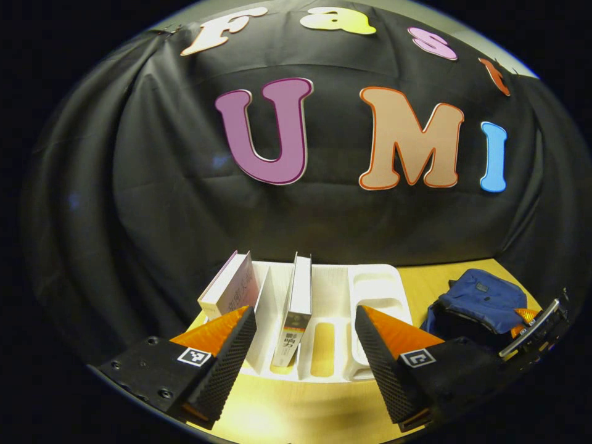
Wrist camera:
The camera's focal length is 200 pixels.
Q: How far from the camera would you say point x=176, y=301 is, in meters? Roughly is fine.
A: About 0.61 meters from the camera.
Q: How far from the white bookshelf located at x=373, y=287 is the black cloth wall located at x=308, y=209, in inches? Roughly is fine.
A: I'd say 12 inches.
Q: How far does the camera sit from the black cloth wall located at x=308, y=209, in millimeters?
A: Looks like 545 millimeters.
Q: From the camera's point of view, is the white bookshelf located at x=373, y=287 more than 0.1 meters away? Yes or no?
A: yes
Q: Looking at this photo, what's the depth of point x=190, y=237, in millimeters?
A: About 589 millimeters from the camera.
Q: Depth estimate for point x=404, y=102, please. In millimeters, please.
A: Roughly 342 millimeters.
